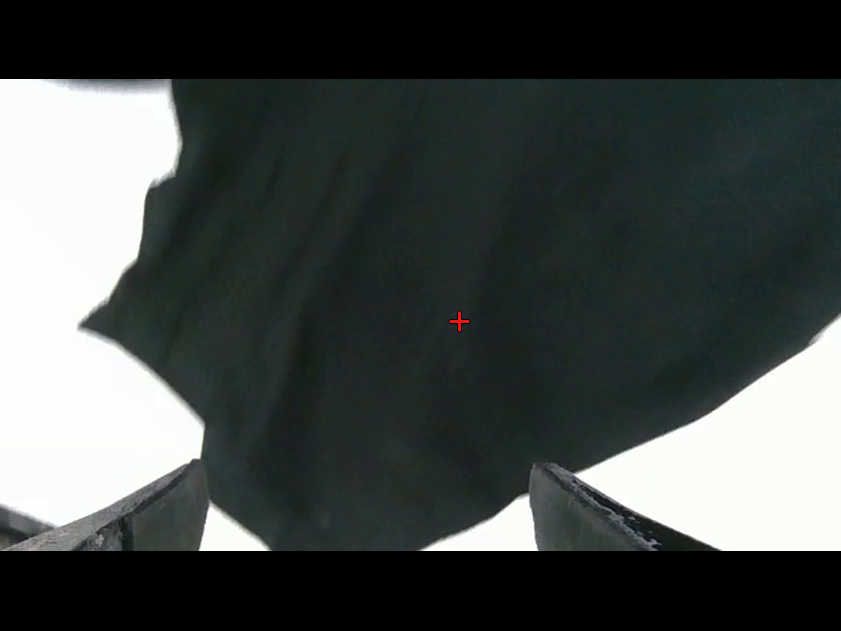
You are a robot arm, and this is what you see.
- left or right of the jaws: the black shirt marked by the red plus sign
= right
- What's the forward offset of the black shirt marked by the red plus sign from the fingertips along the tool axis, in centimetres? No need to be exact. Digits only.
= 7
